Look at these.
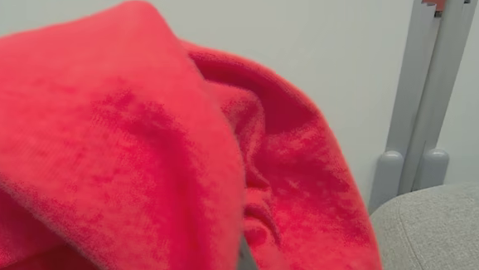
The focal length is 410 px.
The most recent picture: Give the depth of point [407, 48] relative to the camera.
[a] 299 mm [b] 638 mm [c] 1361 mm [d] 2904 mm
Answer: b
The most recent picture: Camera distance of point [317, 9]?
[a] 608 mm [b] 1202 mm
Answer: a
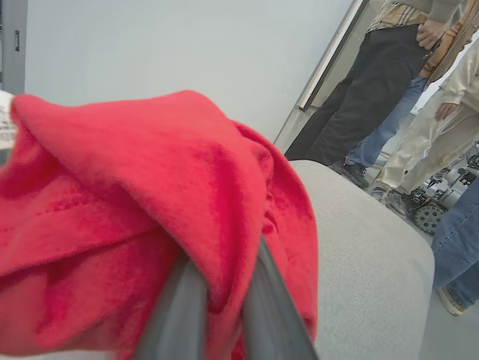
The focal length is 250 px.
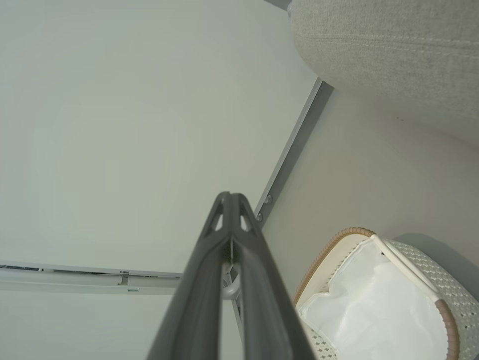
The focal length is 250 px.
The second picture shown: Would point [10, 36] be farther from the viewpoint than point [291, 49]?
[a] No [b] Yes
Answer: a
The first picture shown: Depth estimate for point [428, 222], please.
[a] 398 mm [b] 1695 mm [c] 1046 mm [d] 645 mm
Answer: a
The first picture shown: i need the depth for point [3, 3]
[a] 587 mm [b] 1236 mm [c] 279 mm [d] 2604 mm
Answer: a
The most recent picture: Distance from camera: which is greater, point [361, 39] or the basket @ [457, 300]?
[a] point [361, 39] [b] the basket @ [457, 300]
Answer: b
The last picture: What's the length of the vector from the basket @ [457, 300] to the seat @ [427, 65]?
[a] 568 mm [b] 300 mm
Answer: b
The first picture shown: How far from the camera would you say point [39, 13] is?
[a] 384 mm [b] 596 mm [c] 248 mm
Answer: b
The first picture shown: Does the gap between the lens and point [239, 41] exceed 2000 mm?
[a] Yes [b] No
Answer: b
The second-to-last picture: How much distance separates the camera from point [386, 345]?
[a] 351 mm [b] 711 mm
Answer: a
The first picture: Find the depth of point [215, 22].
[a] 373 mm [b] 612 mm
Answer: b
